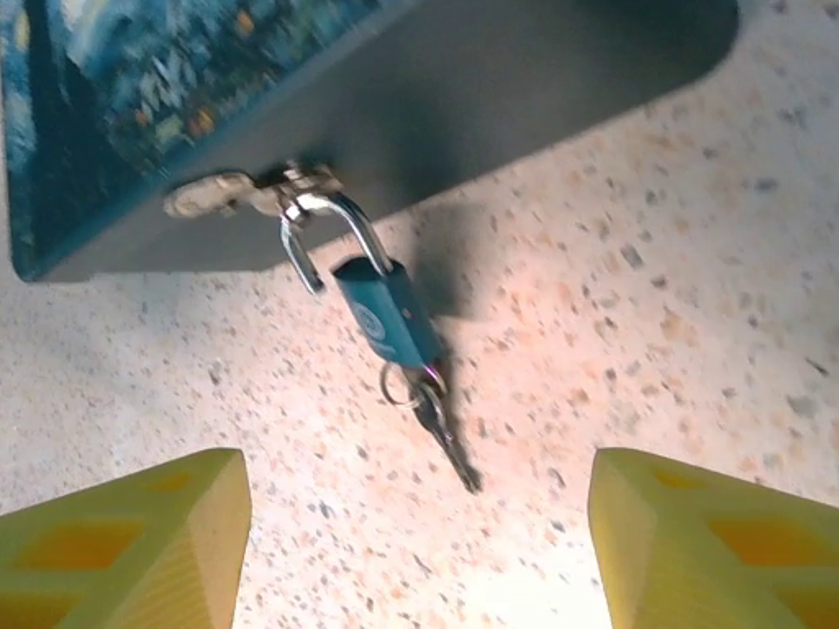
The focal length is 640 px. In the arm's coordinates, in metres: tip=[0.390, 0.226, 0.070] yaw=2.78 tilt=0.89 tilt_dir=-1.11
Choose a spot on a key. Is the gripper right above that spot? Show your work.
Key: pixel (443, 441)
Going straight down, the gripper lands at: (601, 425)
Offset right in the picture ≈ -0.042 m
Offset up in the picture ≈ -0.008 m
Picture right, in the arm's axes = (cos(yaw), sin(yaw)) = (cos(2.78), sin(2.78)) = (-0.935, 0.354)
Picture up, in the arm's axes = (-sin(yaw), cos(yaw)) = (-0.354, -0.935)
Move = offset right × picture right + offset up × picture up = -0.042 × (-0.935, 0.354) + (-0.008) × (-0.354, -0.935) = (0.042, -0.007) m
New position = tip + move = (0.390, 0.226) + (0.042, -0.007) = (0.432, 0.219) m
Length of the move = √(0.042² + (-0.007)²) = 0.043 m
Lined up (within 0.02 m)? 0.043 ≥ 0.02, so no
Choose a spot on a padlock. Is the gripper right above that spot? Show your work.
Padlock: pixel (382, 310)
Going straight down, the gripper lands at: (601, 425)
Offset right in the picture ≈ -0.041 m
Offset up in the picture ≈ 0.024 m
Picture right, in the arm's axes = (cos(yaw), sin(yaw)) = (cos(2.78), sin(2.78)) = (-0.935, 0.354)
Picture up, in the arm's axes = (-sin(yaw), cos(yaw)) = (-0.354, -0.935)
Move = offset right × picture right + offset up × picture up = -0.041 × (-0.935, 0.354) + 0.024 × (-0.354, -0.935) = (0.030, -0.037) m
New position = tip + move = (0.390, 0.226) + (0.030, -0.037) = (0.420, 0.189) m
Length of the move = √(0.030² + (-0.037)²) = 0.048 m
Lined up (within 0.02 m)? 0.048 ≥ 0.02, so no
